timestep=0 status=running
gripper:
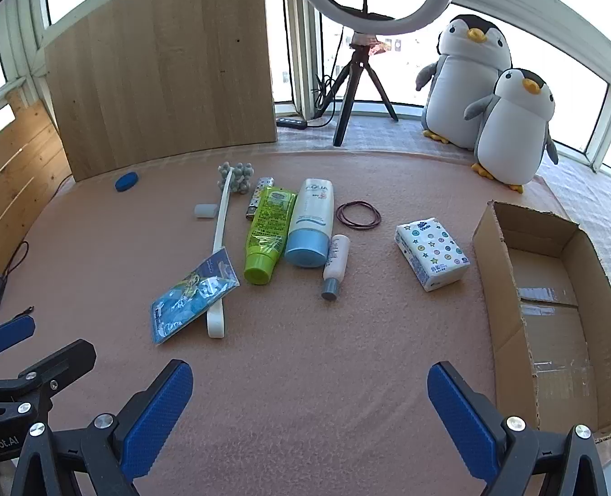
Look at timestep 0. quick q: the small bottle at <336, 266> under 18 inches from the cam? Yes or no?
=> Yes
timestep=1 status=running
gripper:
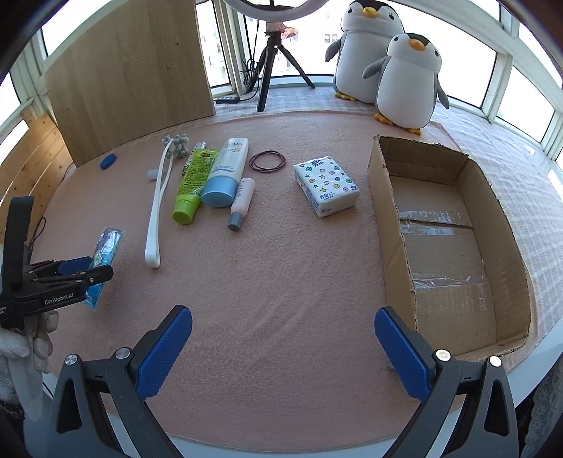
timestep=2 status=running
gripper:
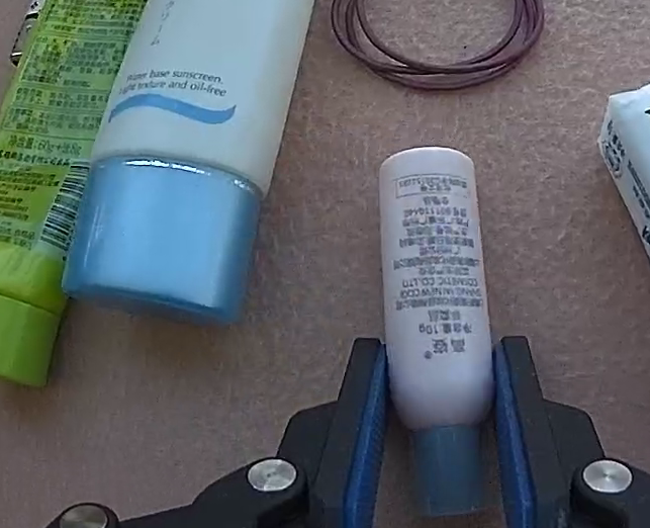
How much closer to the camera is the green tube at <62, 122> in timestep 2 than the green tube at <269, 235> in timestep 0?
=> 5.9 inches
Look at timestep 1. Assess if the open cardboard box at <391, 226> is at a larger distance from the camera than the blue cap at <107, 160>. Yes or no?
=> No
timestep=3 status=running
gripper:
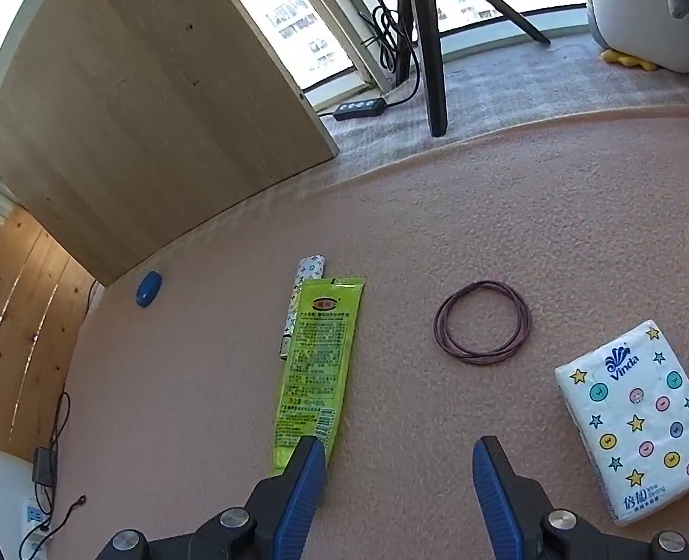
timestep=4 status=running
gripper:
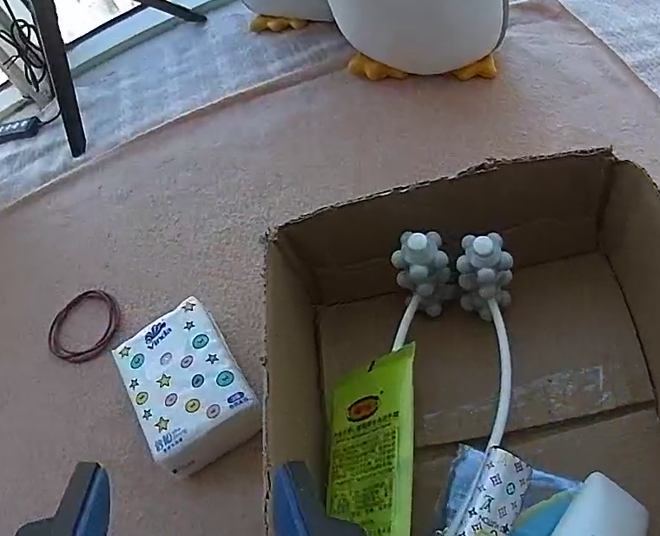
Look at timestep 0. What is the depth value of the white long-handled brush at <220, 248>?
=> 11.4 inches
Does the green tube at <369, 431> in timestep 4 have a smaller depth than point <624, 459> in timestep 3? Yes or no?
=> No
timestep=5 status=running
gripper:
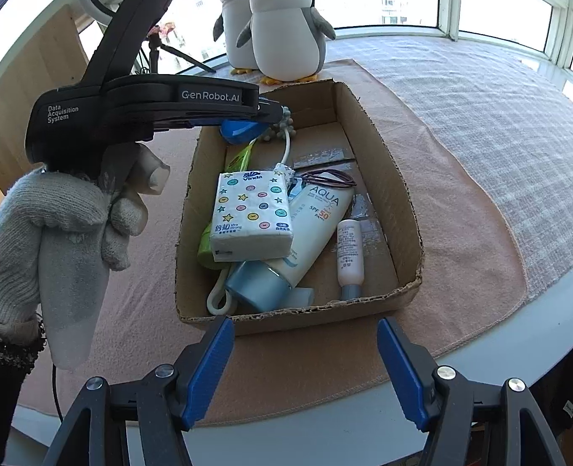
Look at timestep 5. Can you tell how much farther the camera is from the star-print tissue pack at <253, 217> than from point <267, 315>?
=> 1.0 inches
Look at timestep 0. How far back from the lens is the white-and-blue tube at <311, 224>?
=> 11.7 inches
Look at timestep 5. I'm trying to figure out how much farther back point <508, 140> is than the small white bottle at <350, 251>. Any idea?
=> 2.6 inches
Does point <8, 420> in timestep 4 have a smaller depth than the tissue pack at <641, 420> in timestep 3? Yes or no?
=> No
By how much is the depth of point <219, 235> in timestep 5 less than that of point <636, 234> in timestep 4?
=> 1.9 inches
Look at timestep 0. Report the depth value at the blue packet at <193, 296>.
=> 9.9 inches
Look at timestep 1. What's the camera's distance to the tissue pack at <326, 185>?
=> 9.4 inches
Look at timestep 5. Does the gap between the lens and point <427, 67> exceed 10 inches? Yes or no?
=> Yes
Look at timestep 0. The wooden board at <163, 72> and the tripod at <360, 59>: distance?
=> 14.2 inches
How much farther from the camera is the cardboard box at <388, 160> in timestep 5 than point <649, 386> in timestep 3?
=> 3.2 inches
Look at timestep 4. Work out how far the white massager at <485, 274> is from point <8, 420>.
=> 11.4 inches
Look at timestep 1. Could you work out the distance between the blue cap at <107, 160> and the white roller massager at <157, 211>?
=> 13.7 inches
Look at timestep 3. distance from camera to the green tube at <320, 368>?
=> 9.1 inches
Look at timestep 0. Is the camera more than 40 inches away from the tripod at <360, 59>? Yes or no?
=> No
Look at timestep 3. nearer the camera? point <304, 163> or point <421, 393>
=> Point <421, 393>
